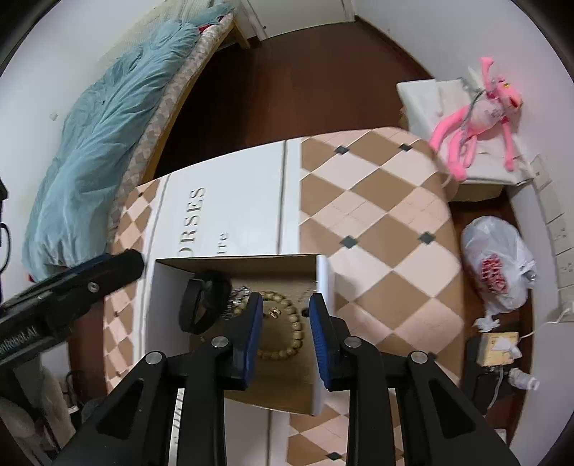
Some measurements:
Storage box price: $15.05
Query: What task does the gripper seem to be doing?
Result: It seems to be reaching into an open box to pick up or put down a small item.
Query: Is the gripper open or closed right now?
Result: It looks open.
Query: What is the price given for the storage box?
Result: The storage box is priced at $15.05.
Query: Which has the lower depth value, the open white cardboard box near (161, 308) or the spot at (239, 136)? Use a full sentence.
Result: From the camera's viewpoint, the closer of the open white cardboard box near (161, 308) and the spot at (239, 136) is the open white cardboard box near (161, 308).
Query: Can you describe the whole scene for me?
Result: A black gripper with ridged fingers is held over an open box, white on the outside and brown inside, which holds a beaded loop and a black curved object. The box sits on a table with a checkered diamond pattern and white bands. Around it are a dark brown floor, a light blue cloth on the left, and a pink toy animal and a clear plastic bag on the right.
